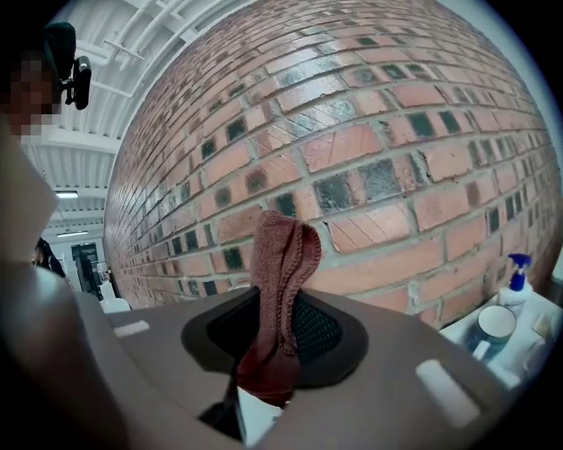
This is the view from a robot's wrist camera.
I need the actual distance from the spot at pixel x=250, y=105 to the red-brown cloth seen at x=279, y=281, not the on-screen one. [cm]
About 30.5 cm apart.
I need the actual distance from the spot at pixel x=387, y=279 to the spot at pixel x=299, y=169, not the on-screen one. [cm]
About 20.8 cm apart.
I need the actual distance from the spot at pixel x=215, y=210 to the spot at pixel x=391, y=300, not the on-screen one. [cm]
About 34.4 cm apart.
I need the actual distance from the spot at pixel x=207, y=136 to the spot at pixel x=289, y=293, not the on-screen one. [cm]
About 34.2 cm apart.
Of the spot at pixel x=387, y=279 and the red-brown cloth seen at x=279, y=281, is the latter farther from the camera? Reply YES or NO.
NO
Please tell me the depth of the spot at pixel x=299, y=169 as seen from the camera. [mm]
188 mm from the camera.
